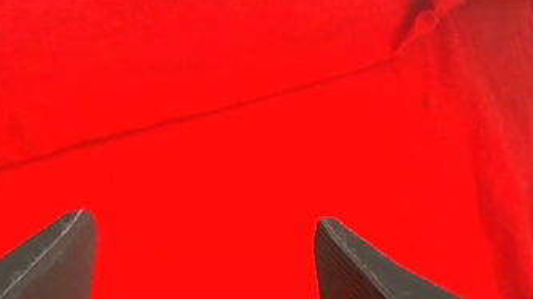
Query: What's the approach-axis offset to the red cloth at pixel (215, 81) from the fingertips?
Result: 15.5 centimetres
Query: lateral delta fingertips to the red cloth at pixel (215, 81)
Result: Right by 0.6 centimetres
